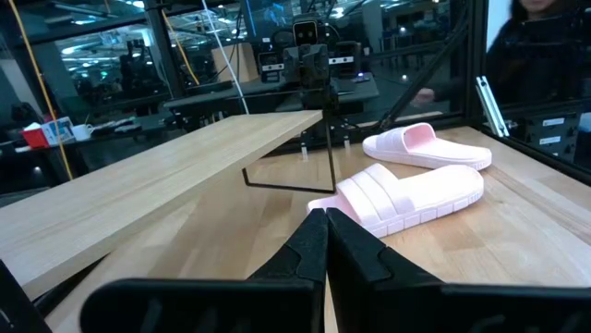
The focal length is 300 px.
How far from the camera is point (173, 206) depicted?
24.7 centimetres

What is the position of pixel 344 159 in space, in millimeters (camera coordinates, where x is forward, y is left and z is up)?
(670, -104, 22)

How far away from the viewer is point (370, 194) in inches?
15.22

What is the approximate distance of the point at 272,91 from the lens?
3.475ft

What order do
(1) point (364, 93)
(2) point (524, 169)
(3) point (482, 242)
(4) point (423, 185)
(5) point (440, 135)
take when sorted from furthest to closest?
(1) point (364, 93) > (5) point (440, 135) > (2) point (524, 169) > (4) point (423, 185) > (3) point (482, 242)

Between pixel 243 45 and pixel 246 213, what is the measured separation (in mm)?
956

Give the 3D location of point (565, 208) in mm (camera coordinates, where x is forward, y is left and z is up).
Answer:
(377, -341, -50)

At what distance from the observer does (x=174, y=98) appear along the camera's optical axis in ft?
3.797

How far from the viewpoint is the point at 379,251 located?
2.77 inches

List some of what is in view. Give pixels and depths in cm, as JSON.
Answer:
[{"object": "pink slides", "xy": [412, 192], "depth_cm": 39.7}]

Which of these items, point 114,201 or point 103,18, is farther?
point 103,18

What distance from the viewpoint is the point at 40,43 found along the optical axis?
10.341 ft

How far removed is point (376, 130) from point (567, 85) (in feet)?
1.531

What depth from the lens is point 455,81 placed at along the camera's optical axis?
2.376ft

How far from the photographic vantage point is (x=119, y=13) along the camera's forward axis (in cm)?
309.7

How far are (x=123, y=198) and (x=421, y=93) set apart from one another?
0.705 meters

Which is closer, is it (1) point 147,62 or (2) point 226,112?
(2) point 226,112

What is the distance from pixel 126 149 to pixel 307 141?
8.041 feet
